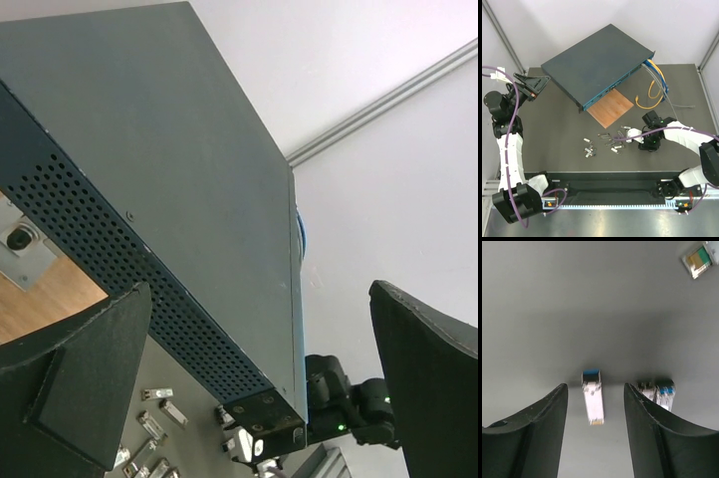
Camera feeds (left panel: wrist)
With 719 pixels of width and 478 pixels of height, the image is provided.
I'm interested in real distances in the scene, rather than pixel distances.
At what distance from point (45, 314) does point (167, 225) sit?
338 mm

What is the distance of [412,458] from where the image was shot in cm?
10.5

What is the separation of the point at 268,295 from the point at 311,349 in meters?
0.76

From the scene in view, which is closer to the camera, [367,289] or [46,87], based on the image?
[46,87]

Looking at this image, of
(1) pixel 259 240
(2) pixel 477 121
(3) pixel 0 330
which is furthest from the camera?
(2) pixel 477 121

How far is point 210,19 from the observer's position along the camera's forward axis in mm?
645

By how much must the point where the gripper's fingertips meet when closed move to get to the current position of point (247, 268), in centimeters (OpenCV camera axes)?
(-0.1, 0.3, 15.0)

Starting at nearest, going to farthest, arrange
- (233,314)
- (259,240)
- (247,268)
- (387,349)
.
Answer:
(387,349)
(233,314)
(247,268)
(259,240)

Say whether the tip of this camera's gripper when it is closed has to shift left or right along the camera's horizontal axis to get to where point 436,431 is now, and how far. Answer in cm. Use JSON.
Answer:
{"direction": "right", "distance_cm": 3.9}

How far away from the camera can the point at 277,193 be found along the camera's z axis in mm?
485

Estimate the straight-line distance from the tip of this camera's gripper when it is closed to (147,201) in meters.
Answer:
0.10

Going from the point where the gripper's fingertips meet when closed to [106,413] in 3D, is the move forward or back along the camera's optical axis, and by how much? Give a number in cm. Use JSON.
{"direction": "back", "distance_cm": 4.1}

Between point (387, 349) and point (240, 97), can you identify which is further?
point (240, 97)

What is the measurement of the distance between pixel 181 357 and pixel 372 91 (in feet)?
2.98

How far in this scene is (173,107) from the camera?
0.31 meters

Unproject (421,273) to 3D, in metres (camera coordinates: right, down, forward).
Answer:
(0.431, 0.081, 0.896)

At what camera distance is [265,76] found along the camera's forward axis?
80.8cm

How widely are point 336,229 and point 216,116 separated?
0.68 m

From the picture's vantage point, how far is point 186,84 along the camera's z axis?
0.36m

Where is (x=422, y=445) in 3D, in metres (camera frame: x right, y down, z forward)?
(0.047, 0.053, 0.097)

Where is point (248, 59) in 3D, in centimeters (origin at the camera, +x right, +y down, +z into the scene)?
(1.9, -35.0, 75.5)

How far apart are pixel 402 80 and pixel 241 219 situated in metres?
0.81

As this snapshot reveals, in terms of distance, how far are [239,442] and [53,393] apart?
0.47 meters

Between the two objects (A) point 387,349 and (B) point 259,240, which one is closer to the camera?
(A) point 387,349

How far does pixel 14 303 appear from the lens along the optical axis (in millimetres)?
459

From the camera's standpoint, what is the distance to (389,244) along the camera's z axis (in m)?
0.94

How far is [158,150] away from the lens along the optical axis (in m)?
0.26
